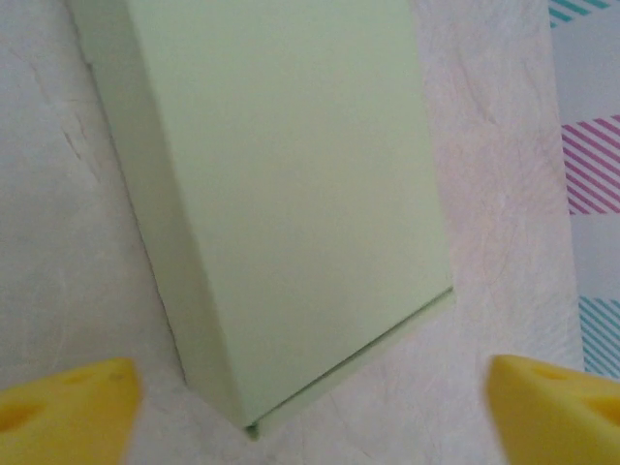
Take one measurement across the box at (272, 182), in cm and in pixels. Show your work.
Actual size ≈ 10.1 cm
Endpoints: (139, 225), (427, 134)
Apparent size = √((427 - 139)² + (225 - 134)²) = 302 px
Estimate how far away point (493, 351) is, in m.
0.26
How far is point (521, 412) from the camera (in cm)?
8.0
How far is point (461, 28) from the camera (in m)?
0.23
